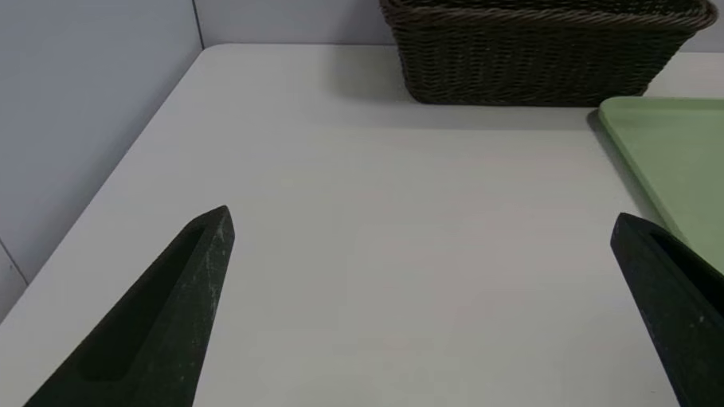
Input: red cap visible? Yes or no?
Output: no
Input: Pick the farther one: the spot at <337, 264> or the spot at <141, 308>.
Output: the spot at <337, 264>
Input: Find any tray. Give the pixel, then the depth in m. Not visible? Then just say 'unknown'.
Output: <701, 165>, 0.420 metres
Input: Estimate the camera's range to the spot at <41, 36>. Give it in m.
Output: 0.361 metres
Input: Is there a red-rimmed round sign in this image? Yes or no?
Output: no
